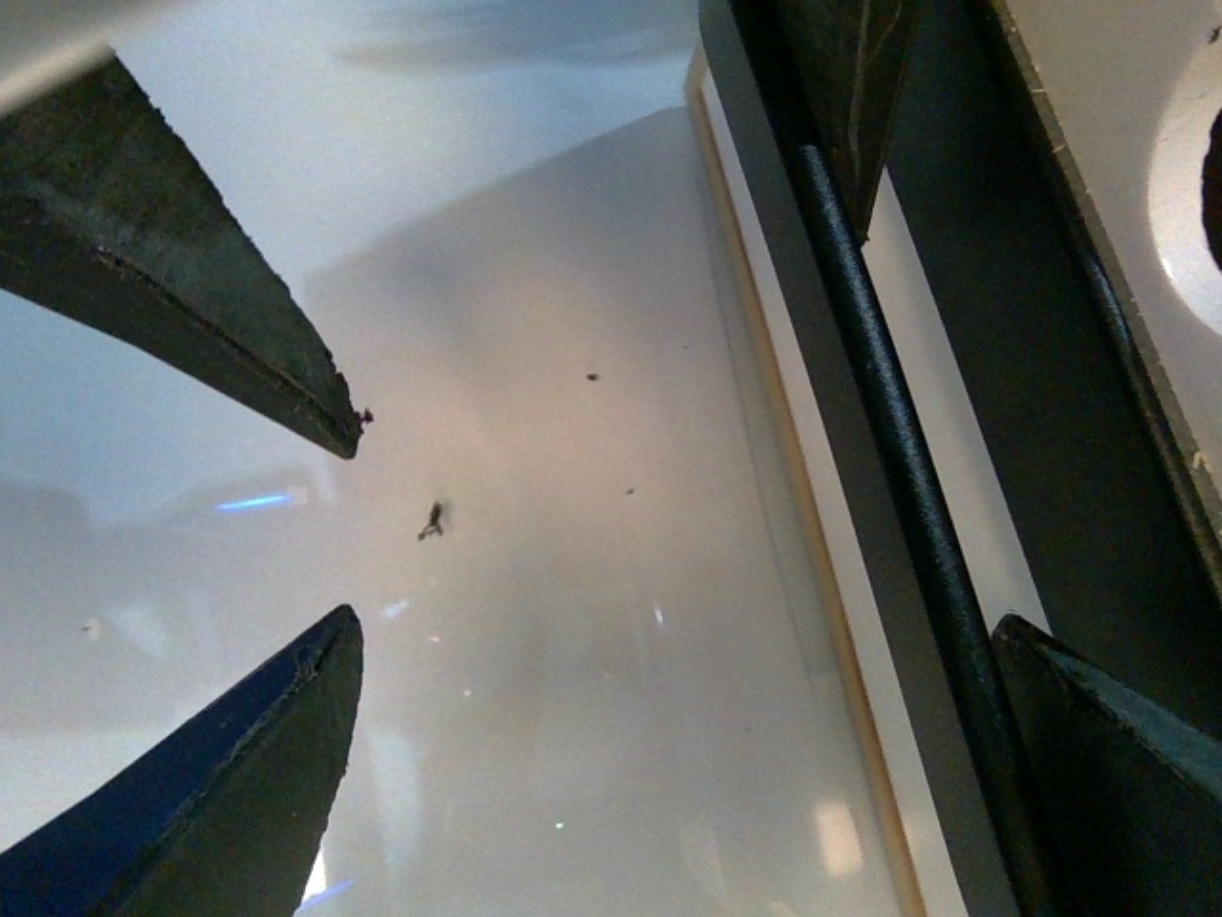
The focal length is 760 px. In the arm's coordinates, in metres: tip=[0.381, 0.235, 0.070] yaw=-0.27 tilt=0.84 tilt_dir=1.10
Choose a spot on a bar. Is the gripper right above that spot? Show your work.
Bar: at (898, 440)
Where the gripper would land: (524, 669)
Offset right in the image ≈ 0.022 m
Offset up in the image ≈ 0.022 m
Image right, in the arm's axes = (cos(yaw), sin(yaw)) = (cos(-0.27), sin(-0.27)) = (0.964, -0.267)
Image up, in the arm's axes = (-sin(yaw), cos(yaw)) = (0.267, 0.964)
Move = offset right * image right + offset up * image up = 0.022 * (0.964, -0.267) + 0.022 * (0.267, 0.964) = (0.027, 0.015) m
New position = tip + move = (0.381, 0.235) + (0.027, 0.015) = (0.408, 0.250) m
Length of the move = sqrt(0.027^2 + 0.015^2) = 0.031 m
Lined up (within 0.02 m)? 0.031 >= 0.02, so no
